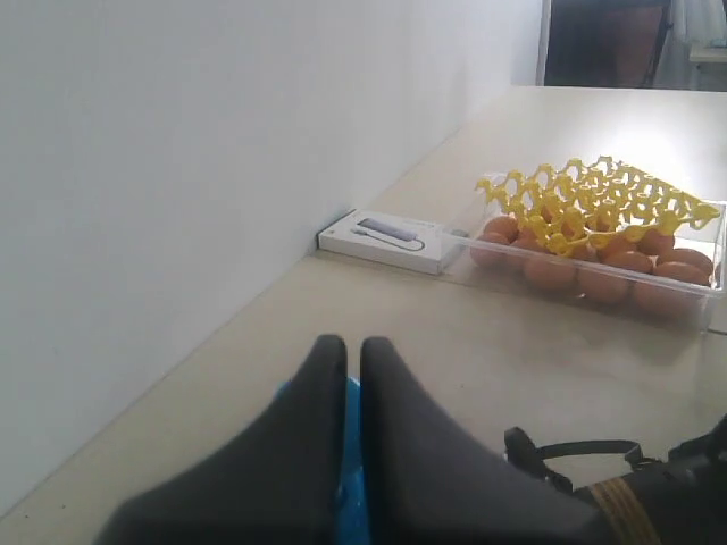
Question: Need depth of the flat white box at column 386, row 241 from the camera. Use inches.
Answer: 26.4 in

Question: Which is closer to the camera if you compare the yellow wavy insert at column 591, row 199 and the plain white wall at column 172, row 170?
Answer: the plain white wall

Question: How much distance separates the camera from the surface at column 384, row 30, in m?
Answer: 0.729 m

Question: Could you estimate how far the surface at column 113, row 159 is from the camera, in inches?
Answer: 16.6 in

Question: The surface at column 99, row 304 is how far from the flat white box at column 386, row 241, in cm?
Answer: 33.0 cm

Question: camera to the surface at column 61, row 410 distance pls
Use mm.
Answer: 438 mm

